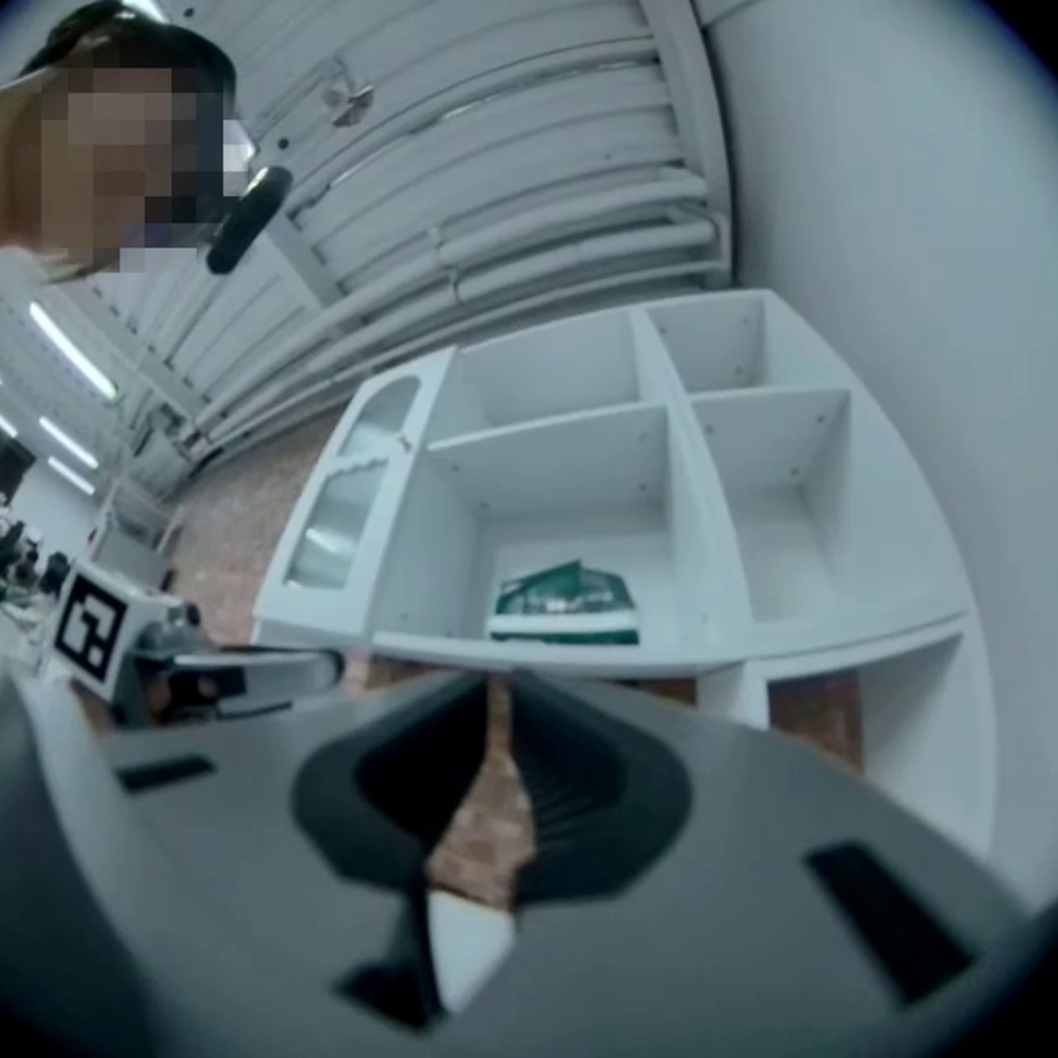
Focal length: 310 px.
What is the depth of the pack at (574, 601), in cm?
33.7
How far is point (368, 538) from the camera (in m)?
0.433
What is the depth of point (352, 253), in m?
1.244
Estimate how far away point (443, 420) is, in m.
0.583
